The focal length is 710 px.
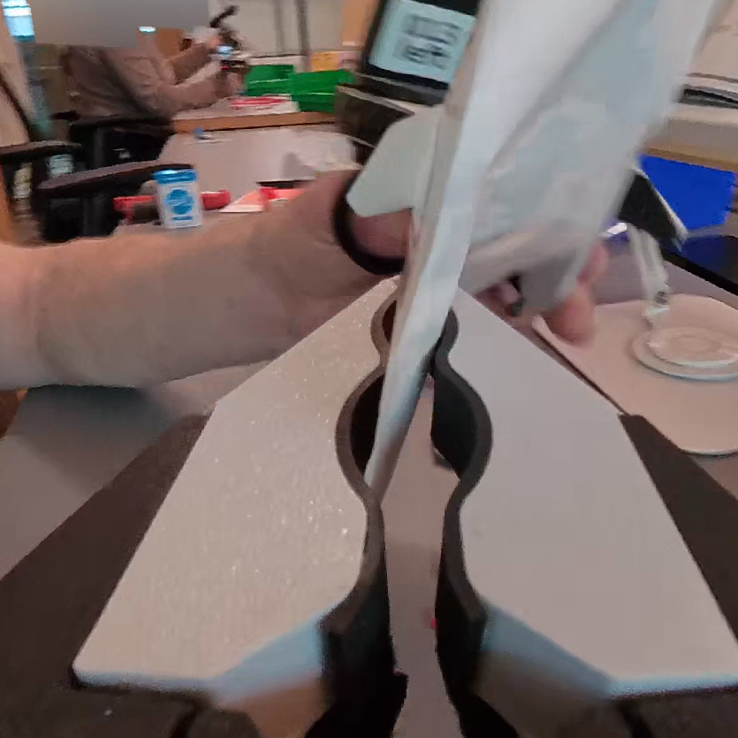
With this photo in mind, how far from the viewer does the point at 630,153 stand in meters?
0.125

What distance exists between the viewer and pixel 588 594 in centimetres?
7.1

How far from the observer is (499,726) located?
25.3 cm

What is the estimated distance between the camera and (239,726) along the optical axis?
2.40 inches

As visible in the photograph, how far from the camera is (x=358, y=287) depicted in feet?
1.171

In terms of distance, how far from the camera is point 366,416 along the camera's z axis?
0.332ft
